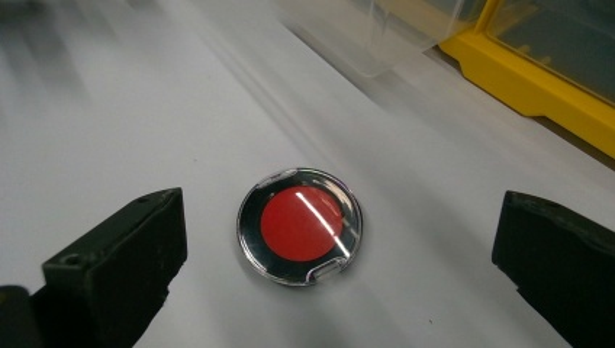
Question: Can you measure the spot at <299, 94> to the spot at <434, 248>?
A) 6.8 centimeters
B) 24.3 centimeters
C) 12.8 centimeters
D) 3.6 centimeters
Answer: C)

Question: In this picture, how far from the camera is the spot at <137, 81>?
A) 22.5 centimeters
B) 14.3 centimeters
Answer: A)

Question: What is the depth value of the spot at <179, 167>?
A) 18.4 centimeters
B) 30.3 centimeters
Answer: A)

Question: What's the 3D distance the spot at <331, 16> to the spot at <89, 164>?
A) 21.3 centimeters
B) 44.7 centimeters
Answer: A)

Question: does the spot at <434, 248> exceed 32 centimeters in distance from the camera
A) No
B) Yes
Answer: A)

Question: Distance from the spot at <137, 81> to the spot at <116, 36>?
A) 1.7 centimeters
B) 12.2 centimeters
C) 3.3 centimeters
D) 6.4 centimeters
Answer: D)

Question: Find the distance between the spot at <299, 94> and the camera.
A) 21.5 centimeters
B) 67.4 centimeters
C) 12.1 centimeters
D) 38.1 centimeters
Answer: A)

